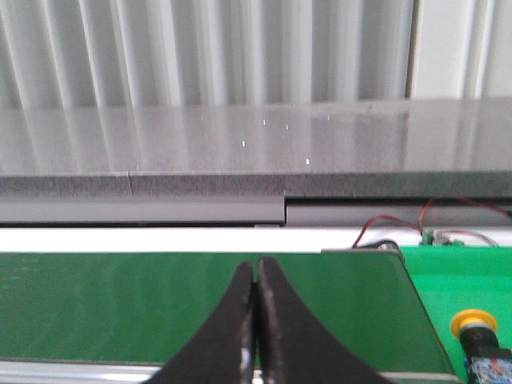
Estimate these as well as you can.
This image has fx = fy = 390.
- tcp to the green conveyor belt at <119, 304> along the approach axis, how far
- 17.8 centimeters.
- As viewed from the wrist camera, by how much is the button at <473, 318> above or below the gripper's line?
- Down 16.6 centimeters.
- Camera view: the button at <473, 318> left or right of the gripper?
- Right.
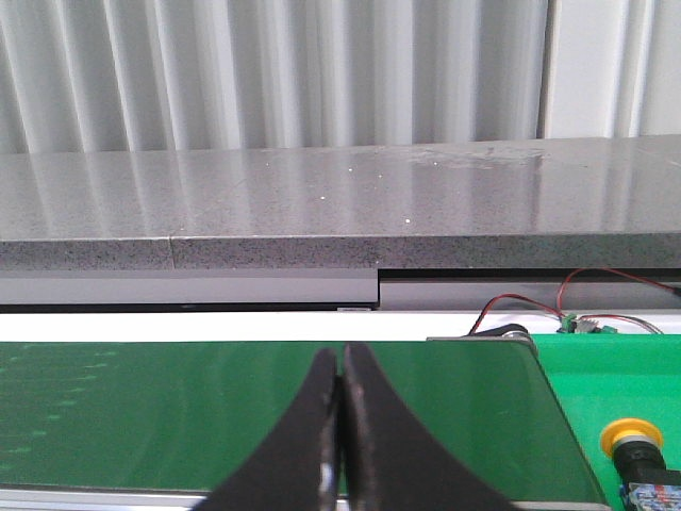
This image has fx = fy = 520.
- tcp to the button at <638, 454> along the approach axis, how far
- 16.7 centimeters.
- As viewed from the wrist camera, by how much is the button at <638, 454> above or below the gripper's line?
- Down 16.9 centimeters.
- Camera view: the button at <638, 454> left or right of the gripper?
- Right.
